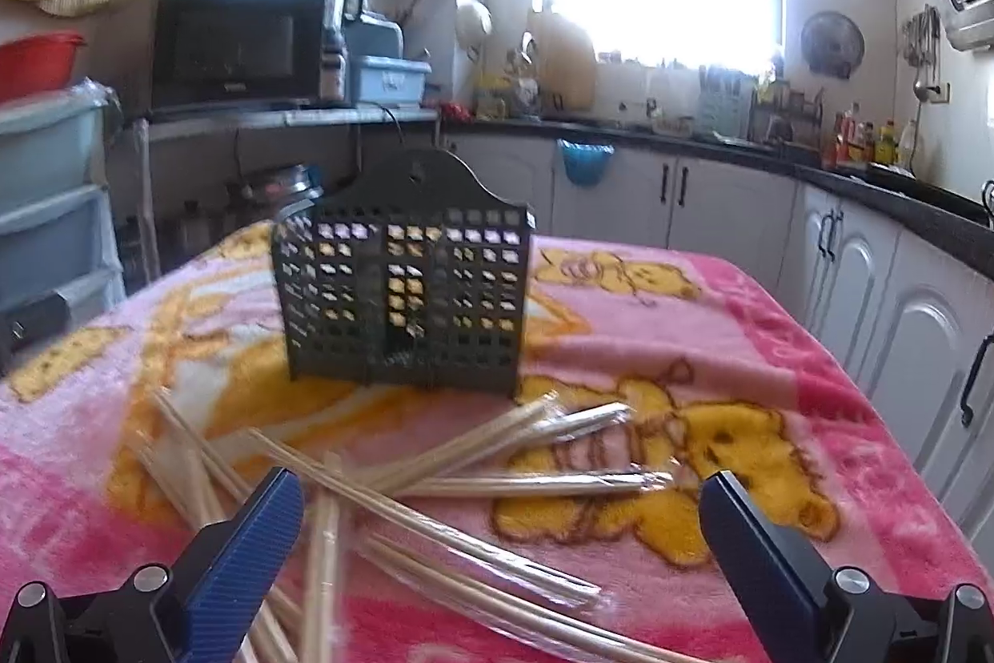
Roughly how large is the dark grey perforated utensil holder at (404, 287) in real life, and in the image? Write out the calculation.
Real span: about 17.5 cm
Opposite edges: (388, 384), (410, 149)
Span in the image = sqrt((410 - 388)^2 + (384 - 149)^2) = 236 px
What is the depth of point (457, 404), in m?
0.332
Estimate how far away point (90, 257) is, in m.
0.671
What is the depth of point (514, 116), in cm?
187.8
